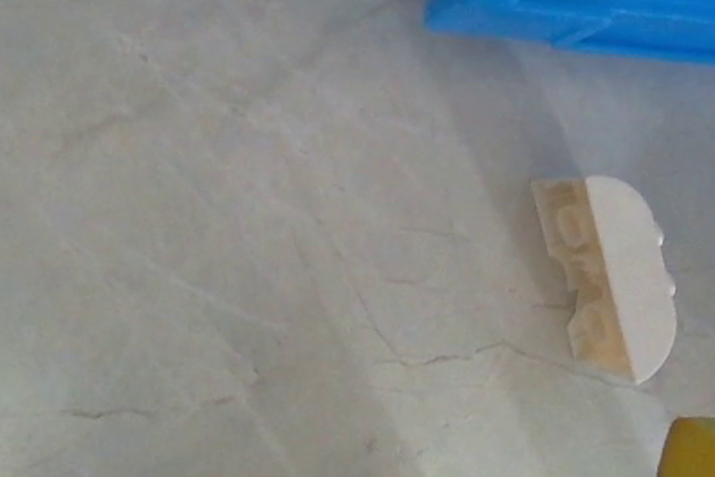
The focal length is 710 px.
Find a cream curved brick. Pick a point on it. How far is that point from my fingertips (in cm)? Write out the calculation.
Where the fingertips would meet: at (311, 458), depth ≈ 9.3 cm
Cream curved brick: at (605, 279), depth ≈ 21.0 cm
Forward = object depth − fingertip depth = 21.0 − 9.3 = 11.7 cm
Right of the fingertips ≈ 8.8 cm
Down from the fingertips ≈ -0.9 cm
Distance = √(forward² + right² + down²) = √(11.7² + 8.8² + (-0.9)²) = 14.7 cm
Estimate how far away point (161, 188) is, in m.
0.213
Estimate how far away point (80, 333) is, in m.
0.207
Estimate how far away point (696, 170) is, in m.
0.251
